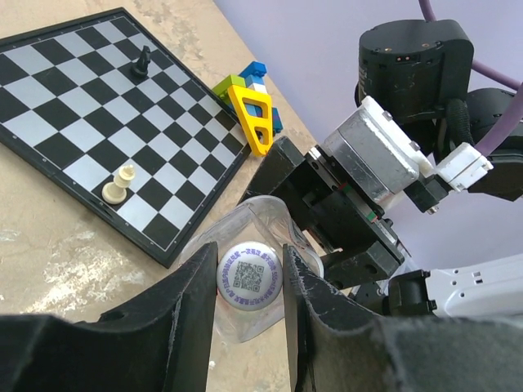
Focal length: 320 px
(1) Please indicate whether the white pawn is to the left or right of the robot's gripper in the image.
Solution: left
(2) Which side is the white pawn on compared to the white cap at pixel column 249, row 277 in the image, right or left?
Solution: left
(3) Will the fingertips go beyond the white pawn if the gripper is pushed forward 300 millimetres?
Solution: yes
